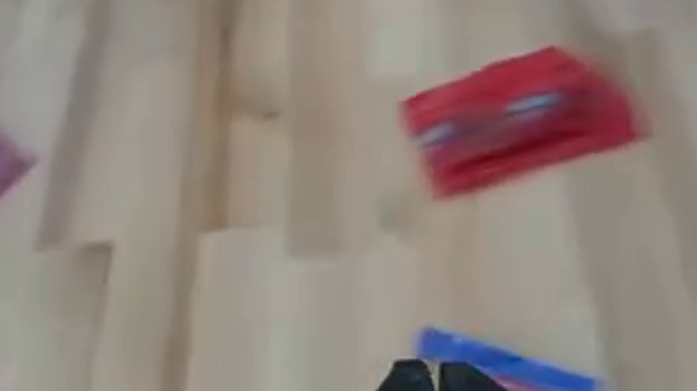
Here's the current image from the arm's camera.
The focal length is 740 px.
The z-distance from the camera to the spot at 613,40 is 40.3 cm.
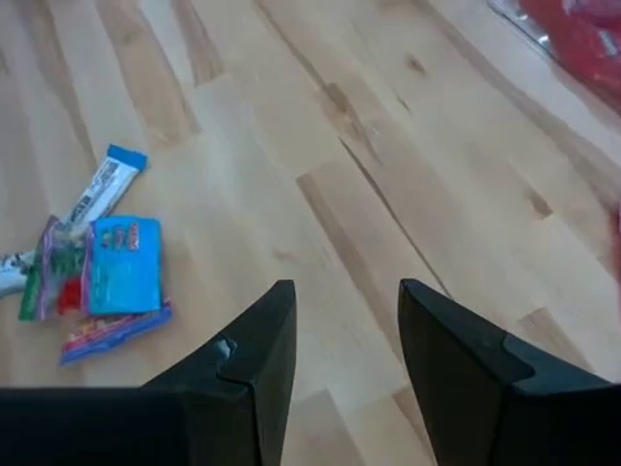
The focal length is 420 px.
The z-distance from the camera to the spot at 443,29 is 33.8 cm.
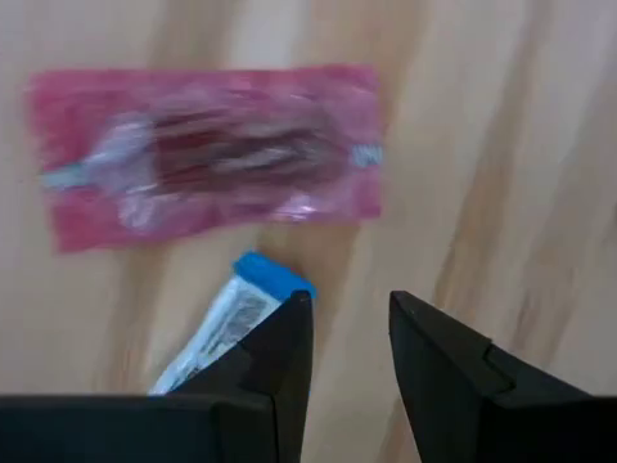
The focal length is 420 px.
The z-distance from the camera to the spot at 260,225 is 15.5 cm.
